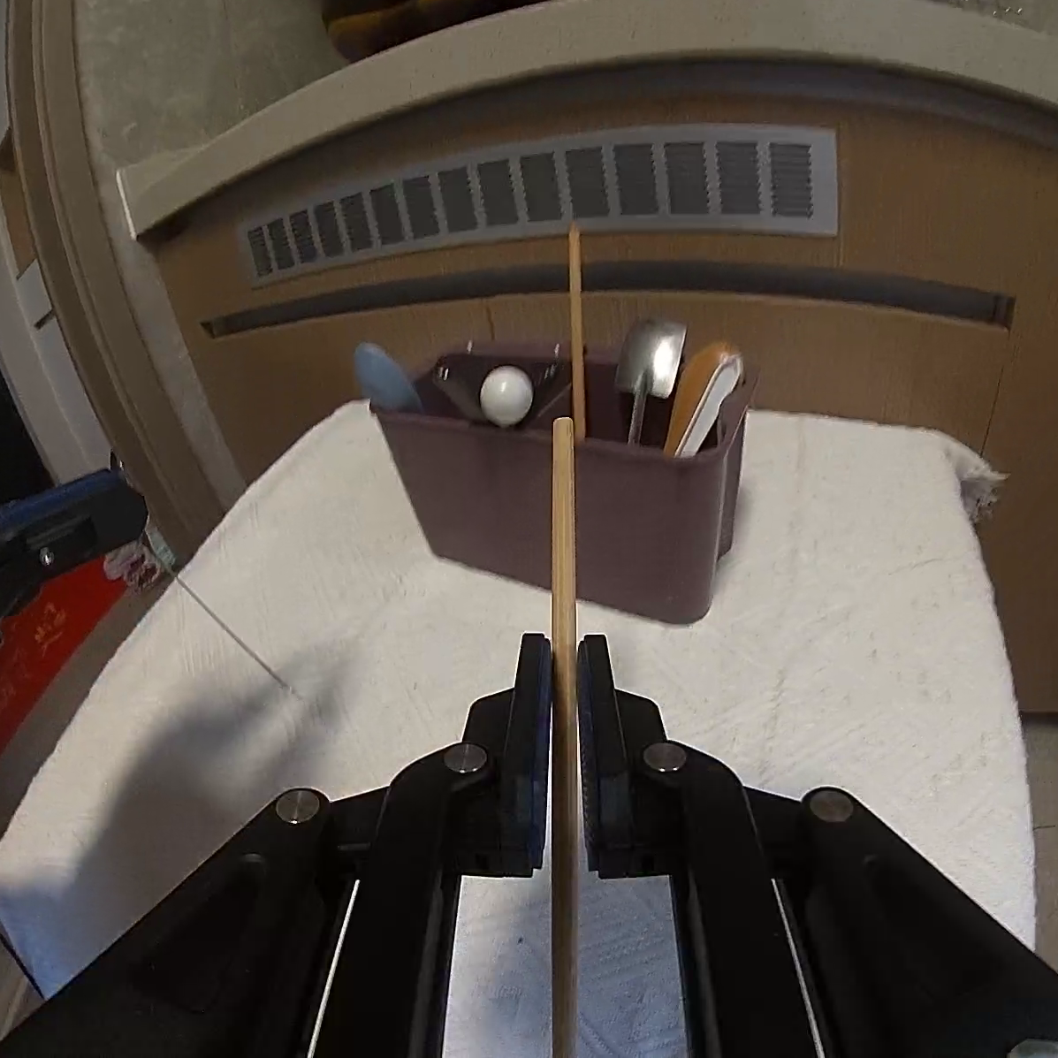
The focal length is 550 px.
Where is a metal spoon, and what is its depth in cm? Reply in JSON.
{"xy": [651, 353], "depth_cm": 26.8}
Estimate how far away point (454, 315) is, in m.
0.471
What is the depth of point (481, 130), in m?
0.350
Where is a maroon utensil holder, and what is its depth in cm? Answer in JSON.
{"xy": [651, 513], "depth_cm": 22.7}
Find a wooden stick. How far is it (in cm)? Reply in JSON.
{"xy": [563, 441], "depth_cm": 17.4}
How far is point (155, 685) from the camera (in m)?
0.269
